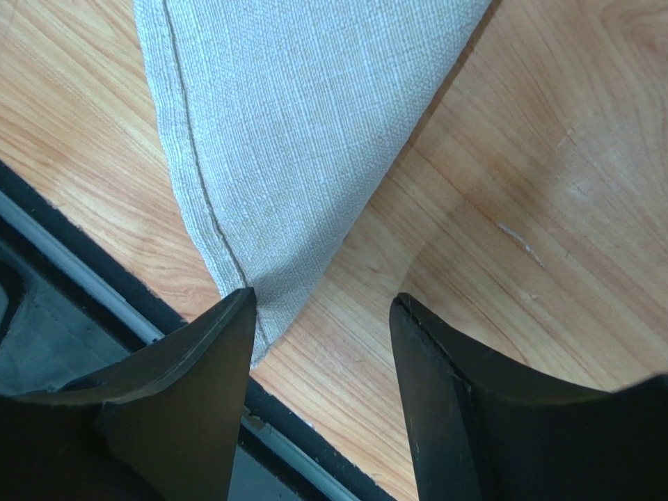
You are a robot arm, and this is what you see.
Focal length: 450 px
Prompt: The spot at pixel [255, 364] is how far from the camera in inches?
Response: 7 inches

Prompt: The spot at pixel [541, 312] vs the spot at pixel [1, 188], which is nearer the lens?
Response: The spot at pixel [541, 312]

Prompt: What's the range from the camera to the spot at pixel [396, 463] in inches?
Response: 7 inches

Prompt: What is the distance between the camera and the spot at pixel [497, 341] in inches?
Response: 6 inches

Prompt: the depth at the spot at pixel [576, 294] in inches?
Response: 5 inches

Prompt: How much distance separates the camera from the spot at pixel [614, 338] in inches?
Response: 5 inches

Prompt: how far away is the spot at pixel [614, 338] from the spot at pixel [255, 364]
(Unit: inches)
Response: 5 inches

